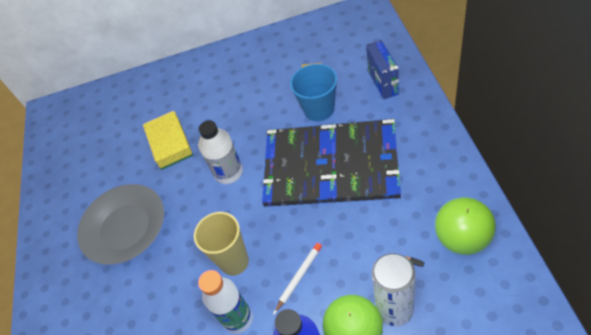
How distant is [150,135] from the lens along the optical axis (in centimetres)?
100.5

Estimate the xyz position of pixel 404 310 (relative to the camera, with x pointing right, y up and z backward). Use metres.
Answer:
(0.143, -0.189, -0.704)

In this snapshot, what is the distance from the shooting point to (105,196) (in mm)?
955

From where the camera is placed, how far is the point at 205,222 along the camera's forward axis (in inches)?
31.29

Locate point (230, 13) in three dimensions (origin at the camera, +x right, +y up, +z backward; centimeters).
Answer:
(-13.7, 32.3, -113.1)

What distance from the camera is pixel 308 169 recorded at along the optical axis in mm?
918

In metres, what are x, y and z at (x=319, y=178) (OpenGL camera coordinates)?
(0.040, -0.019, -0.903)

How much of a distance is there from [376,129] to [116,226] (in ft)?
1.60

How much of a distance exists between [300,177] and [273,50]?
34.3cm

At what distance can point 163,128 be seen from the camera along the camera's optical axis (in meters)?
1.01

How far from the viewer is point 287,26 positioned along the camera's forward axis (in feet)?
3.81

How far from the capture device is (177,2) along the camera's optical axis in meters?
1.08

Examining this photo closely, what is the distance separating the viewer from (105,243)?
912 millimetres

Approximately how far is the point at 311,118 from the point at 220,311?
0.42 m

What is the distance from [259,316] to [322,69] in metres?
0.45

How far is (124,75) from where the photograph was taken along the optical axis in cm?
116.2

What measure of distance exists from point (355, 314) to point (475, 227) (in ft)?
0.68

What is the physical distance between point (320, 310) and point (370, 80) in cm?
46.2
